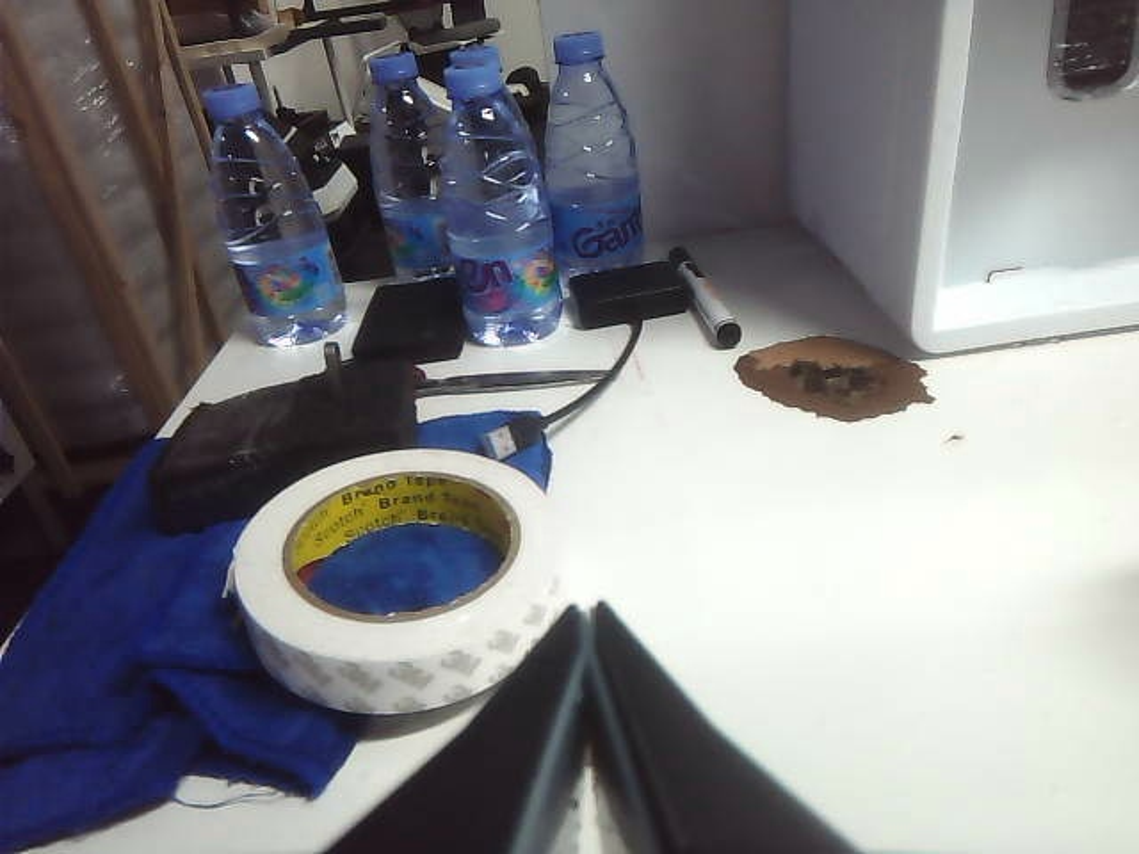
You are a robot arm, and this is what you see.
Would tapping the tape roll from the right move it closer to the middle of the image?
No.
Which side border of the image, right or left, has less space between it and the blue cloth at <136, 689>?
Left.
